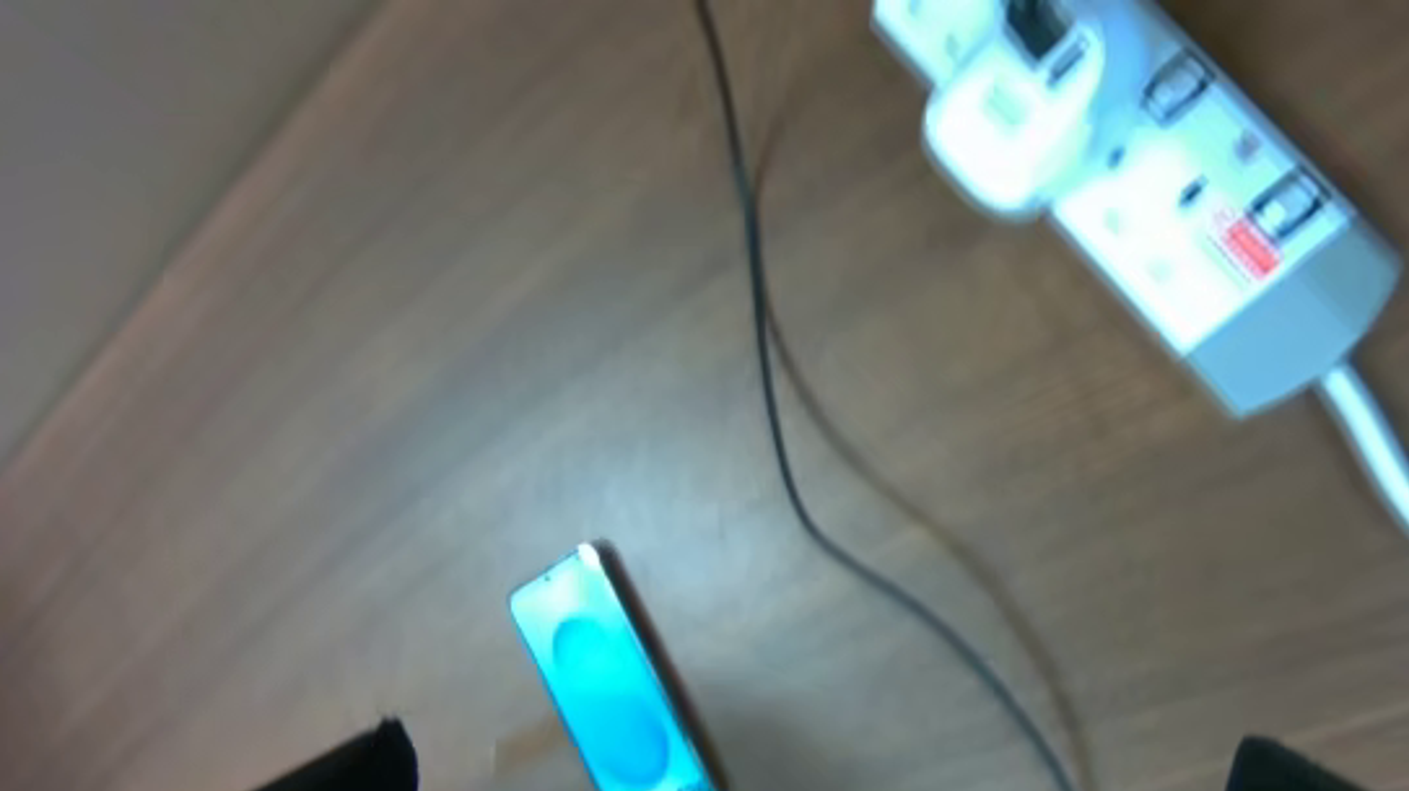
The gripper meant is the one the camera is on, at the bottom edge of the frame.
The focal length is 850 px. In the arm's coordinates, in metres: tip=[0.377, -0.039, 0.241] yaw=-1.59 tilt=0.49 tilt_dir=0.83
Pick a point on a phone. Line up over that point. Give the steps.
Phone: pixel (577, 608)
Spot straight below the gripper: (1068, 488)
Gap right in the picture ~ -0.237 m
Gap up in the picture ~ -0.075 m
Picture right, in the arm's axes = (cos(yaw), sin(yaw)) = (cos(-1.59), sin(-1.59)) = (-0.019, -1.000)
Picture up, in the arm's axes = (-sin(yaw), cos(yaw)) = (1.000, -0.019)
Move = gap right * picture right + gap up * picture up = -0.237 * (-0.019, -1.000) + (-0.075) * (1.000, -0.019) = (-0.070, 0.238) m
Goal = tip + move = (0.377, -0.039) + (-0.070, 0.238) = (0.307, 0.199) m
Length of the move = sqrt((-0.070)**2 + 0.238**2) = 0.248 m
Lined up before moving (within 0.02 m)? 0.248 >= 0.02, so no
